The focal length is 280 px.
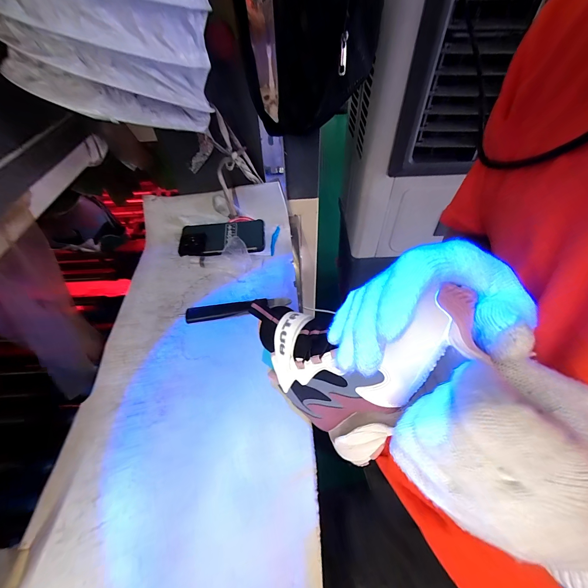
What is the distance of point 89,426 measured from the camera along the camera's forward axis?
351 millimetres

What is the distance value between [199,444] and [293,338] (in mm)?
194

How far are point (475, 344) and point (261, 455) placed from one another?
0.277 metres

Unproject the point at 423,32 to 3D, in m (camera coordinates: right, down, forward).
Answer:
(0.224, -0.452, 0.485)

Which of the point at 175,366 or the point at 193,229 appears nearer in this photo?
the point at 175,366

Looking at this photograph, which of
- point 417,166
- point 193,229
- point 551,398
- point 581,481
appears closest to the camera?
point 581,481

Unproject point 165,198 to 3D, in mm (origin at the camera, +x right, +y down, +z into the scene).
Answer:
(-265, -196, 580)

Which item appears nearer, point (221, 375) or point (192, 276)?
point (221, 375)

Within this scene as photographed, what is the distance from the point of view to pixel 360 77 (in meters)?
0.571

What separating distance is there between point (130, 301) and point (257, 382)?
26.9 centimetres

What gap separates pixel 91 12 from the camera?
0.776 ft

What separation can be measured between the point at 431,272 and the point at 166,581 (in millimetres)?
366

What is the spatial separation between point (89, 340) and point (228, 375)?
8.19 inches

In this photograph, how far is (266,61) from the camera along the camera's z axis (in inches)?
18.00

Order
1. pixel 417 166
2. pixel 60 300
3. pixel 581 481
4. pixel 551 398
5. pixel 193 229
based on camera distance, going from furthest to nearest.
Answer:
pixel 417 166 → pixel 193 229 → pixel 60 300 → pixel 551 398 → pixel 581 481

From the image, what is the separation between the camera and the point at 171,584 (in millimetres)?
267

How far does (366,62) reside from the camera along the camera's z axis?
1.808 feet

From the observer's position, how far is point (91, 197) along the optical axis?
1.837ft

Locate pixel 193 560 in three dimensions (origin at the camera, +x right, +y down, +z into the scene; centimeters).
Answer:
(-9.9, 26.3, 27.8)

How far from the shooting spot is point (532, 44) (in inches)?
8.29

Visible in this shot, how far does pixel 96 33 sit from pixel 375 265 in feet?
2.601

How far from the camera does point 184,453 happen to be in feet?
1.105

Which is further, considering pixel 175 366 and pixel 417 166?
pixel 417 166
